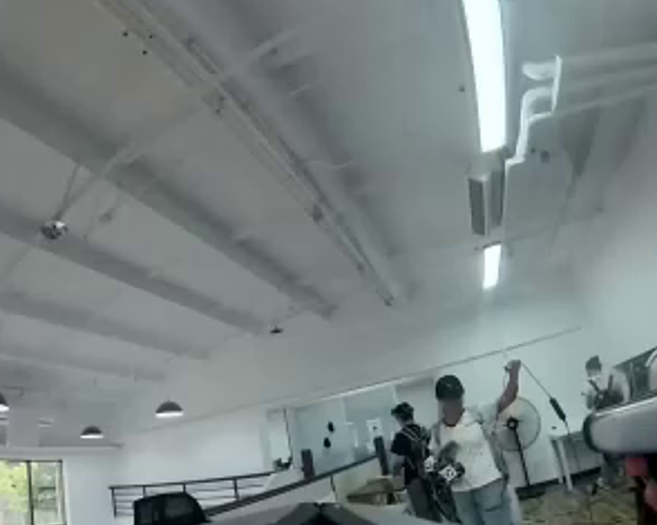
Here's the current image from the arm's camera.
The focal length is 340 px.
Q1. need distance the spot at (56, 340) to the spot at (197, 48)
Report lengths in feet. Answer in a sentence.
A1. The distance is about 17.9 feet.

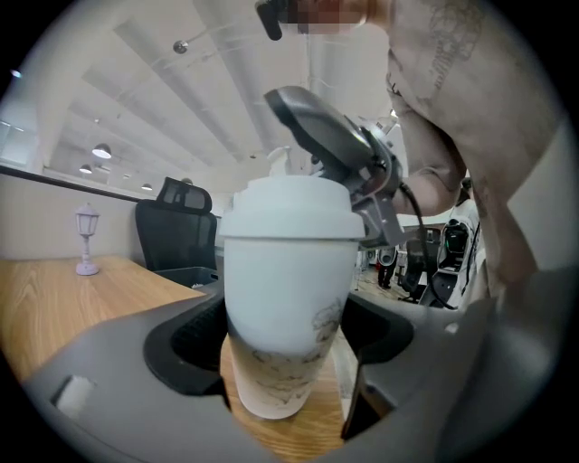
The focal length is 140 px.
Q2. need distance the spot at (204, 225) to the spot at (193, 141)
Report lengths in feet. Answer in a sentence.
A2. The distance is about 16.9 feet.

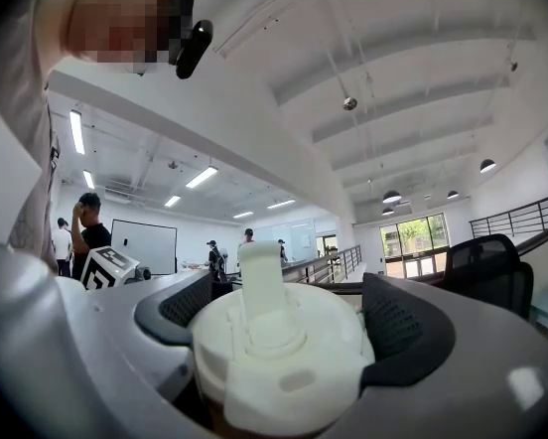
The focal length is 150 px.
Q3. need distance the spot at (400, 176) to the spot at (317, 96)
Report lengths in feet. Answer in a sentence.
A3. The distance is about 15.8 feet.

